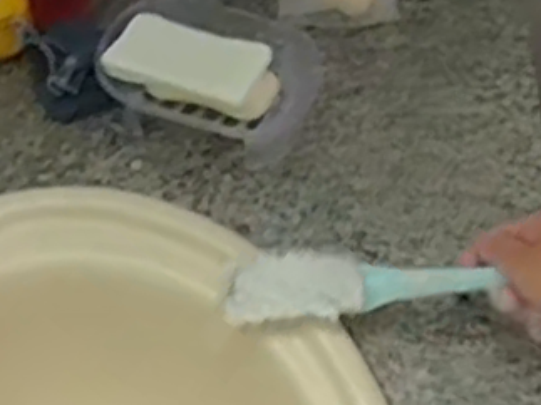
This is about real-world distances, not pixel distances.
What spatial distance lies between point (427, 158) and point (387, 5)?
0.142 metres

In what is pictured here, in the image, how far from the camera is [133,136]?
730 mm

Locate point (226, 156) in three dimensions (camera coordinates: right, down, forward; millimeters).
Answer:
(-30, -32, 711)

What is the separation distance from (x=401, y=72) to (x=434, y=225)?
13.4cm

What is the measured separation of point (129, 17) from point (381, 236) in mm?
236

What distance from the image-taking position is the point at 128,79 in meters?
0.694

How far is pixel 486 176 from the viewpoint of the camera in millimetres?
709

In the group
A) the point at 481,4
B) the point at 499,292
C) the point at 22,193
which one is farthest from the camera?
the point at 481,4

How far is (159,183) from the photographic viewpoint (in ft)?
2.319

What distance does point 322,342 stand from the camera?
0.626 m

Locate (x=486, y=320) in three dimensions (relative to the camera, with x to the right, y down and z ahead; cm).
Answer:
(13.9, 7.6, 64.7)

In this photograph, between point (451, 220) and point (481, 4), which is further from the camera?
point (481, 4)

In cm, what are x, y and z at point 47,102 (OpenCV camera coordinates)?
(-16.1, -7.2, 74.5)

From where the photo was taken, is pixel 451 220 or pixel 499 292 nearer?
pixel 499 292

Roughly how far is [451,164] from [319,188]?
0.097 meters

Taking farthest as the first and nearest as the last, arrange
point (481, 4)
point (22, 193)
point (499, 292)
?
1. point (481, 4)
2. point (22, 193)
3. point (499, 292)

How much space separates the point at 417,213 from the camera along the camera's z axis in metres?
0.692

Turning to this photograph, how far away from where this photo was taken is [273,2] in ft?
2.595

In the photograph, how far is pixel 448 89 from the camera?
0.751 metres

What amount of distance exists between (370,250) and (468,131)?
0.124 metres

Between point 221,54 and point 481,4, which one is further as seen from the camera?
point 481,4

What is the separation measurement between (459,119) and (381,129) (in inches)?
2.34

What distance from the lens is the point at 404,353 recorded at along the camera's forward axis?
0.642 metres
